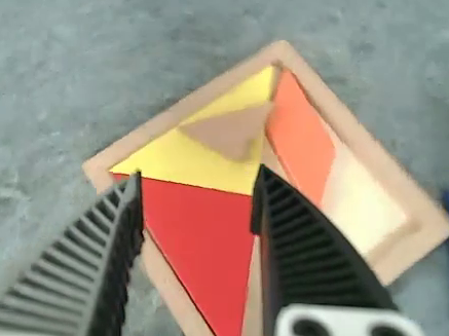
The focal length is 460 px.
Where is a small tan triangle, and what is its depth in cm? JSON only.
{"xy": [228, 133], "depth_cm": 22.6}
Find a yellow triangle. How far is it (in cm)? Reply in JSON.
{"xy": [176, 158], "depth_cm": 22.2}
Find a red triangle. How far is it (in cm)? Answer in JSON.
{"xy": [198, 225], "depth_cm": 21.0}
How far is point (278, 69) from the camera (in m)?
0.240
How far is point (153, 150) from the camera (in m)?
0.224
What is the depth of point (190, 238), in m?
0.208
